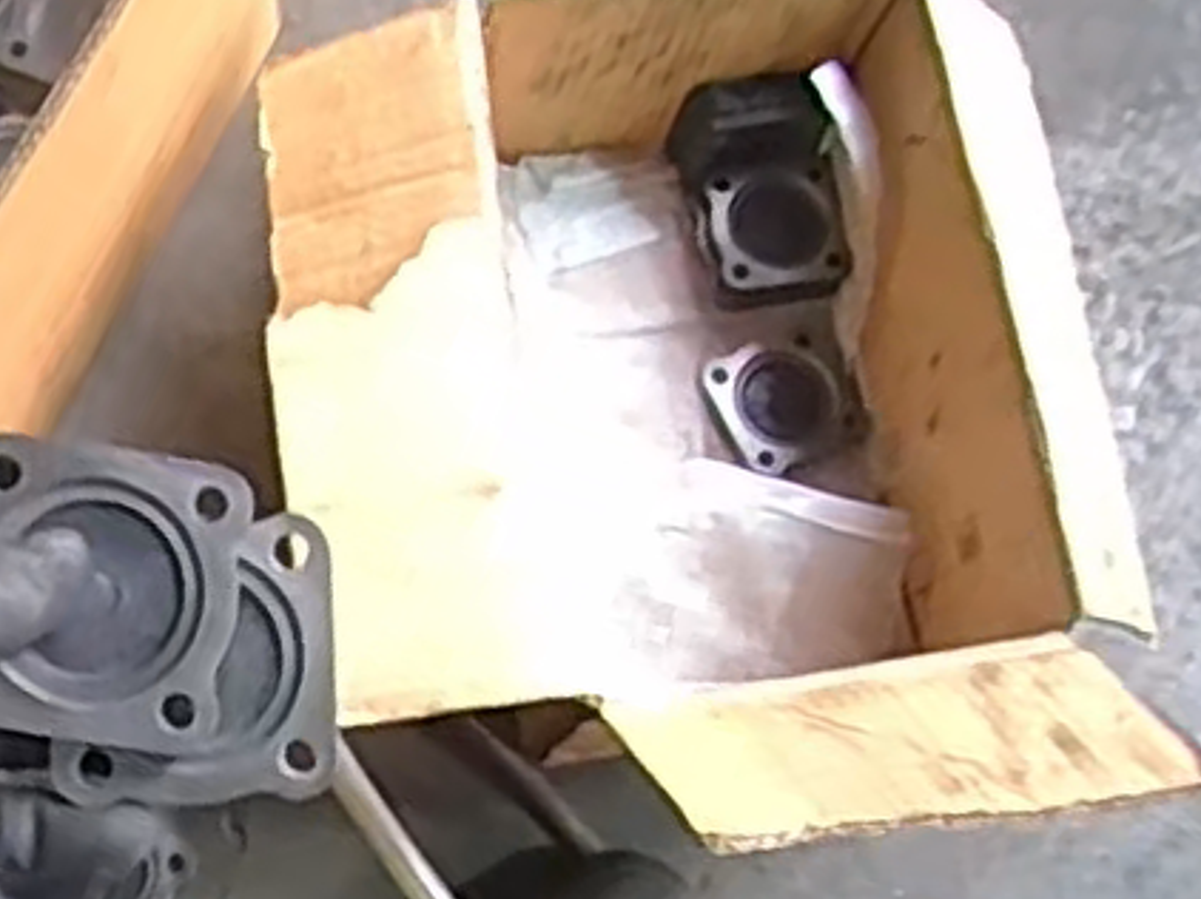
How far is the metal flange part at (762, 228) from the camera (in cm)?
85.9
